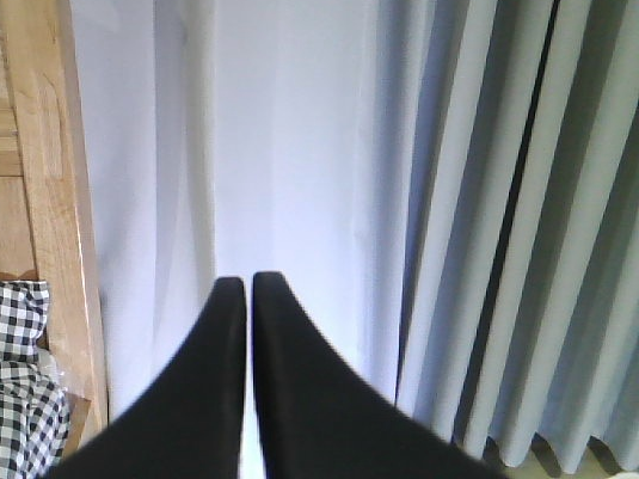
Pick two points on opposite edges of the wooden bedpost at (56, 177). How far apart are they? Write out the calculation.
True span ≈ 7.3 cm
Endpoints: (25, 181), (86, 174)
Span in pixels = sqrt((86 - 25)^2 + (181 - 174)^2) = 61 px
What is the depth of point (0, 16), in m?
0.65
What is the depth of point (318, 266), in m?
0.87
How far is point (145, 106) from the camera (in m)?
0.83
